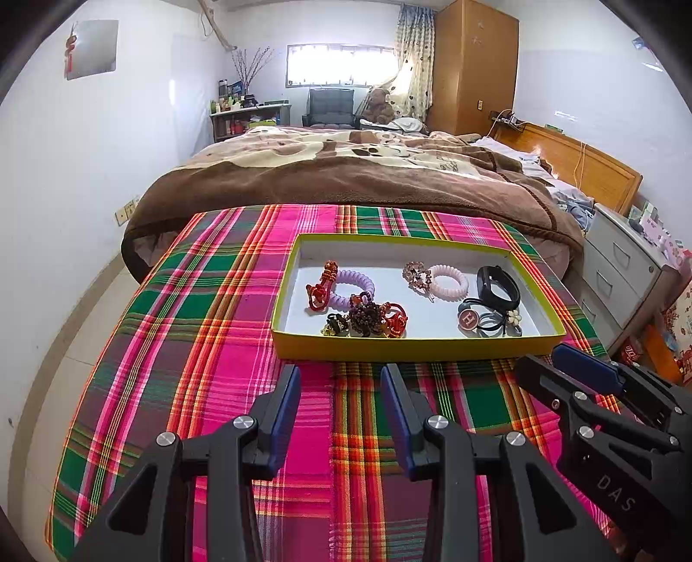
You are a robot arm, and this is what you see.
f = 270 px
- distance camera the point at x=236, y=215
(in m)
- 0.401 metres
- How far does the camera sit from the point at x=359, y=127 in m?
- 2.150 metres
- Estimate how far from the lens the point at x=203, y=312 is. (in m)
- 0.244 metres
